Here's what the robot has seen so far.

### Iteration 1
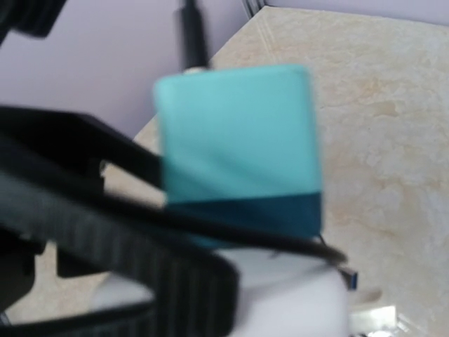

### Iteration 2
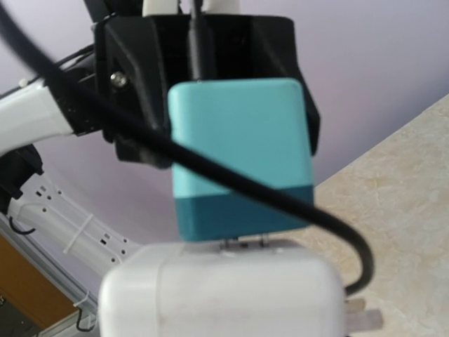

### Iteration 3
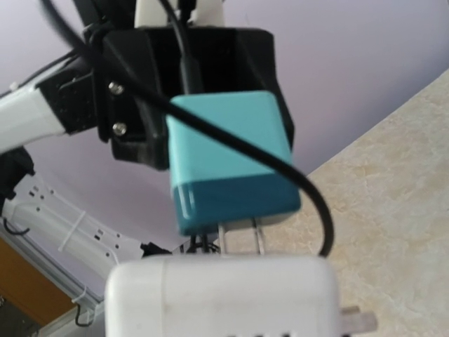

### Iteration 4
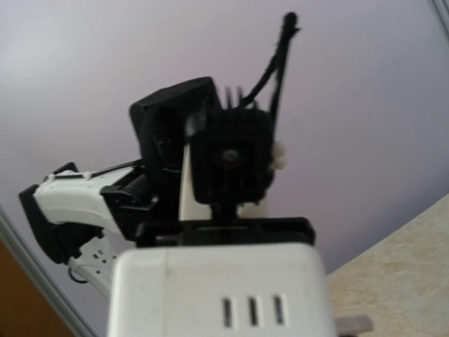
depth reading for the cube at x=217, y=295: 0.080 m
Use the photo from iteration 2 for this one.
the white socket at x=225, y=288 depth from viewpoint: 0.075 m
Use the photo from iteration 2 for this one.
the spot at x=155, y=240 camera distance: 0.718 m
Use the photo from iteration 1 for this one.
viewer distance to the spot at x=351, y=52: 0.495 m
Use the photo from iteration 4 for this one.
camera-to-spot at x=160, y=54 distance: 0.635 m
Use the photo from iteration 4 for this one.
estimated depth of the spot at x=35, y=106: 0.627 m
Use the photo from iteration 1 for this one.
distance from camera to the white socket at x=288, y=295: 0.067 m
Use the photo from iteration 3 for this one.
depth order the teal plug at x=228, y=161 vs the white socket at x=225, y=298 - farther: the teal plug
